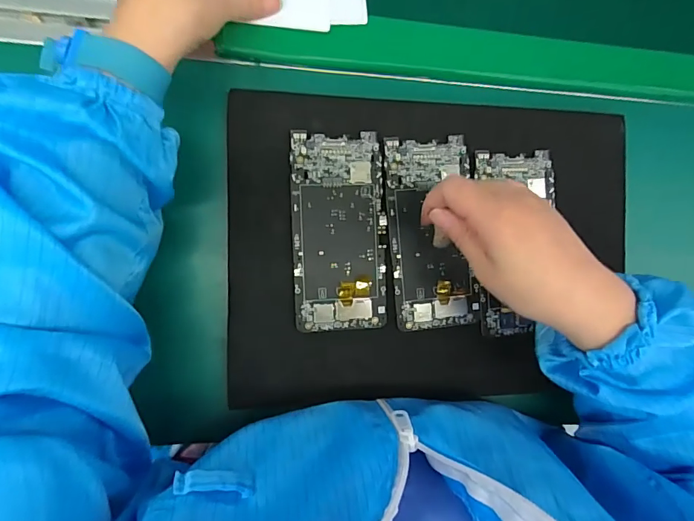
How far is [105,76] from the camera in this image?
0.240 metres

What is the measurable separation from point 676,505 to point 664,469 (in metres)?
0.053

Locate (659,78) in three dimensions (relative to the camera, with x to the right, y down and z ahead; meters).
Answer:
(0.295, -0.171, 0.383)

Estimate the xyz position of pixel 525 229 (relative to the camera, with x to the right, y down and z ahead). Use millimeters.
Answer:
(105, -18, 243)

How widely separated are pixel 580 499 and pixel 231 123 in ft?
1.124

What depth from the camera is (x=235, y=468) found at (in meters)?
0.243

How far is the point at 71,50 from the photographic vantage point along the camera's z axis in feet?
0.832

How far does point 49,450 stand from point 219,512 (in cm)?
8.4

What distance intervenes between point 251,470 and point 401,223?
0.678ft

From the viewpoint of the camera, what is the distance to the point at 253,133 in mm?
337

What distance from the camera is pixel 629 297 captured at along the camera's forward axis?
9.77 inches

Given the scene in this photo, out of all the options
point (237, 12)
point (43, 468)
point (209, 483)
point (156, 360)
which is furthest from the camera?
point (156, 360)

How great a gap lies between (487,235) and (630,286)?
0.097 meters

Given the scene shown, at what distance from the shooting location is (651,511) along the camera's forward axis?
24.6 cm

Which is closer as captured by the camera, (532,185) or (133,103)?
(133,103)

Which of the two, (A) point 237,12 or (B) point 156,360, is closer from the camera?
(A) point 237,12

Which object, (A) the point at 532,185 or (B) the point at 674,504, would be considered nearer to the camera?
(B) the point at 674,504

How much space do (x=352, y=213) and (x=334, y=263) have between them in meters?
0.043

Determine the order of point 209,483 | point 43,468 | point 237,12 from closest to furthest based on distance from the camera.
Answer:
point 43,468
point 209,483
point 237,12

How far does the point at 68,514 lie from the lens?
0.188 meters

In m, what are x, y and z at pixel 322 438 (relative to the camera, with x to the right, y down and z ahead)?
(-0.014, 0.110, 0.266)

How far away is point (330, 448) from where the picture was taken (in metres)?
0.257

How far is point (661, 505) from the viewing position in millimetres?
243
